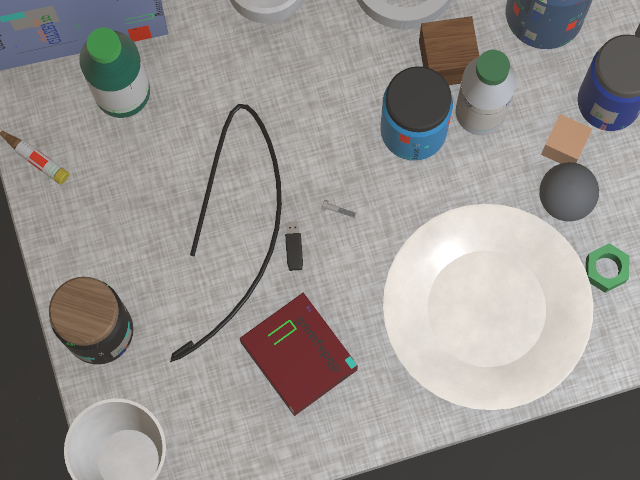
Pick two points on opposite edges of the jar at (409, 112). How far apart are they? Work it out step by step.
Actual span: about 6.3 cm
Edges: (382, 108), (450, 118)
Span in the image = sqrt((450 - 382)^2 + (118 - 108)^2) = 69 px
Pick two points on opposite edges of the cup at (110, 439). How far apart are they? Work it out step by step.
Actual span: about 8.7 cm
Edges: (65, 439), (164, 439)
Span in the image = 164 - 65 = 99 px
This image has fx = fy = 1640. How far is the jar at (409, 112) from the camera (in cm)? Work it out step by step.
Depth = focal length * actual span / span in the image = 1640 * 6.3 / 69 = 149.7 cm
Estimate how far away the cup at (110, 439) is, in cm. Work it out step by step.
Depth = focal length * actual span / span in the image = 1640 * 8.7 / 99 = 144.1 cm
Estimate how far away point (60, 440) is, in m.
2.227
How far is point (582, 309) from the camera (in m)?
1.558
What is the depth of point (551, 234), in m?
1.574
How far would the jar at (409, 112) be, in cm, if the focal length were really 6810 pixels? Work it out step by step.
Depth = focal length * actual span / span in the image = 6810 * 6.3 / 69 = 621.8 cm
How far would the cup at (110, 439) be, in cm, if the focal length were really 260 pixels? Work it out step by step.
Depth = focal length * actual span / span in the image = 260 * 8.7 / 99 = 22.8 cm
